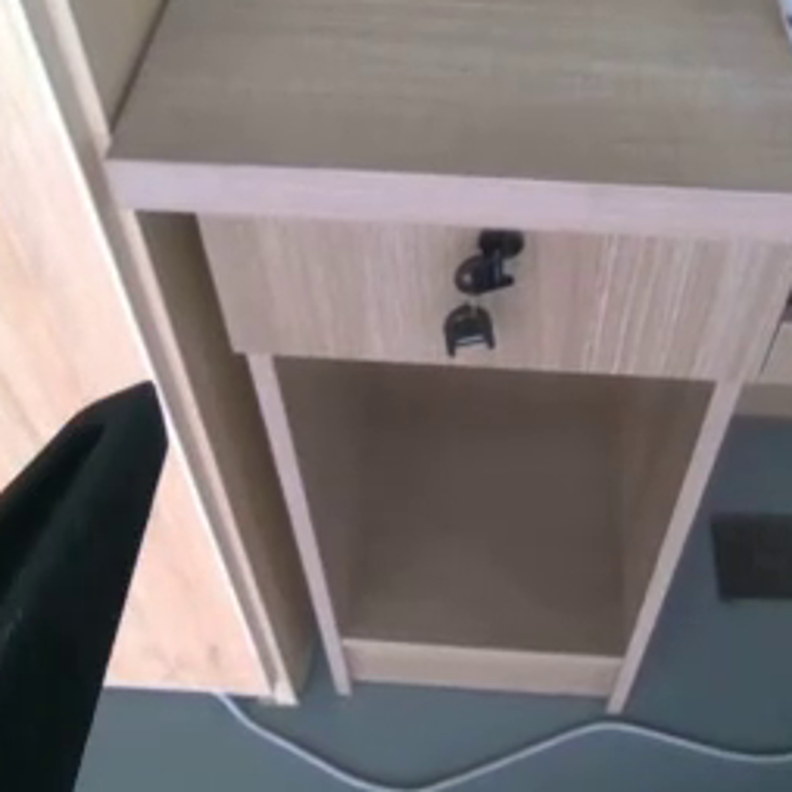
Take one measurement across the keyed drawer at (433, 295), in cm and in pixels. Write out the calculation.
Physical size: about 27.3 cm
Edges: (216, 285), (777, 313)
Apparent size = sqrt((777 - 216)^2 + (313 - 285)^2) = 562 px
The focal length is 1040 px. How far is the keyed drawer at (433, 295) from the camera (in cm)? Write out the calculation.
Depth = focal length * physical size / apparent size = 1040 * 27.3 / 562 = 50.5 cm
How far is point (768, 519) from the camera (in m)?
1.127
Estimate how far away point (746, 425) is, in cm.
122.2
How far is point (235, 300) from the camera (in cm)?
50.8
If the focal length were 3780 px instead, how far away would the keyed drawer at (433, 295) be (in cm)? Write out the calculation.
Depth = focal length * physical size / apparent size = 3780 * 27.3 / 562 = 183.6 cm
